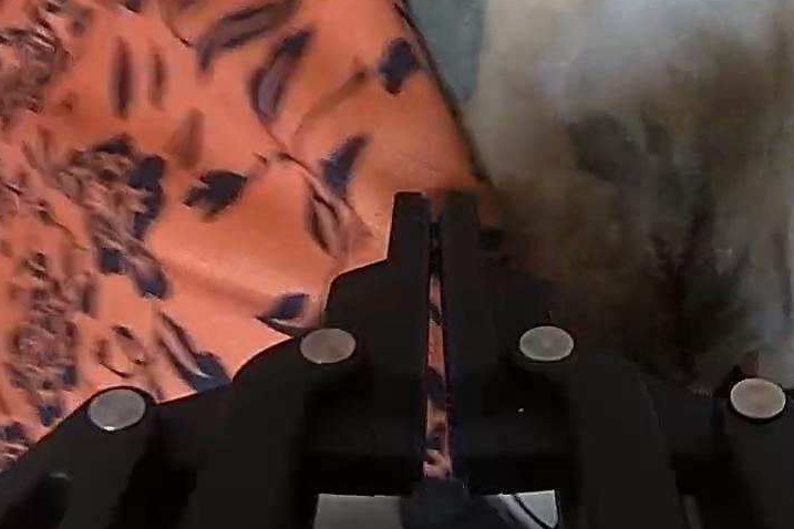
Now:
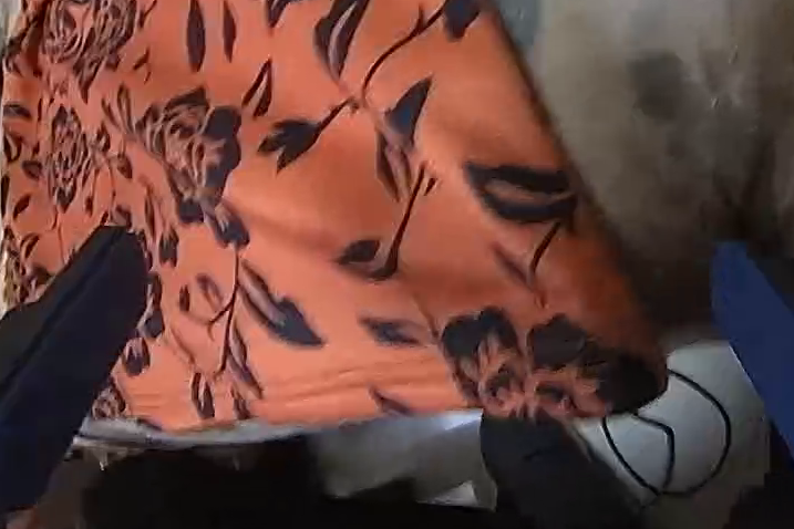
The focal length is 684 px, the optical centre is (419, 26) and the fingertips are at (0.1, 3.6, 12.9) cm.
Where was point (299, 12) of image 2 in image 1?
[231, 62]
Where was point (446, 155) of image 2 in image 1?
[379, 211]
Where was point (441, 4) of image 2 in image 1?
[377, 60]
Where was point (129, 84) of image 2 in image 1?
[51, 127]
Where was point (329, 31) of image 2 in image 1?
[261, 82]
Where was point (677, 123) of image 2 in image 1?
[616, 185]
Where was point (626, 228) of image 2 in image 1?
[562, 288]
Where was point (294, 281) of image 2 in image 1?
[215, 335]
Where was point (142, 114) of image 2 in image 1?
[63, 159]
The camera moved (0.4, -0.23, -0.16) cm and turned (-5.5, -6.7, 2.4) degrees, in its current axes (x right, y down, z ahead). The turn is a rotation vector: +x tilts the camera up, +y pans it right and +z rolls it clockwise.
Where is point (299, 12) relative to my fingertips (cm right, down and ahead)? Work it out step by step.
Match in image 1: (231, 62)
Lens distortion: too large to triangulate
Estimated depth ≈ 20.4 cm
Right of the camera = (x − centre x) × depth / focal length = (299 − 419) × 20.4 / 684 = -3.6 cm
Down from the camera = (y − centre y) × depth / focal length = (12 − 26) × 20.4 / 684 = -0.4 cm
Offset = (right, down, depth) − fingertips = (-3.6, -0.4, 20.4) − (0.1, 3.6, 12.9) = (-3.7, -4.0, 7.5) cm
If I closed now, would that point be between the fingertips? no
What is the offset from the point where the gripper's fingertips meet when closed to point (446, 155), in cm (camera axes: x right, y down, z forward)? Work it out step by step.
Match in image 1: (379, 211)
Lens distortion: small
Without the rotation = (379, 211) rotated by (5.5, 6.7, -2.4) degrees = (465, 142)
Shift in x = 465 − 446 = 19 px
Pixels from centre = 465 − 419 = 46 px
Depth = (focal length × move right − pixels from centre × move ahead) / shift = (684 × 0.4 − 46 × (-0.16)) / 19 = (273.6 − (-7.36)) / 19 = 280.96 / 19 = 14.8 cm
Right of the camera = (x − centre x) × depth / focal length = (446 − 419) × 14.8 / 684 = 0.6 cm
Down from the camera = (y − centre y) × depth / focal length = (155 − 26) × 14.8 / 684 = 2.8 cm
Offset = (right, down, depth) − fingertips = (0.6, 2.8, 14.8) − (0.1, 3.6, 12.9) = (0.5, -0.8, 1.9) cm
If I closed now, would that point be between the fingertips? no
